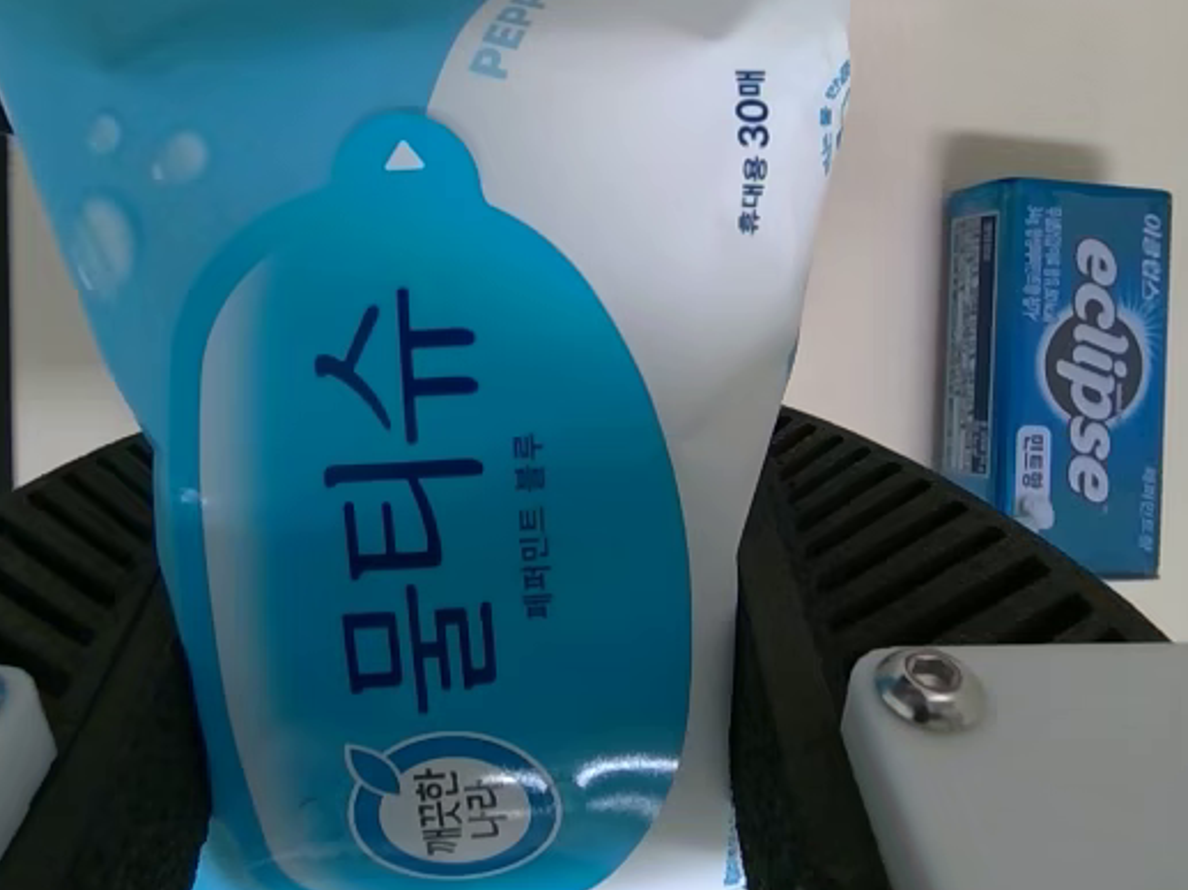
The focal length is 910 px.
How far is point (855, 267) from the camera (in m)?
0.186
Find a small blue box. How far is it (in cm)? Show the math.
Pixel: (1058, 265)
Edge pixels: (945, 374), (1163, 380)
Size in the image = √((1163 - 945)² + (380 - 374)²) = 218 px
Real size ≈ 4.1 cm
Depth = focal length × real size / size in the image = 910 × 4.1 / 218 = 17.1 cm
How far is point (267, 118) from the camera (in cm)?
6.8
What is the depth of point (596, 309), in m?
0.072
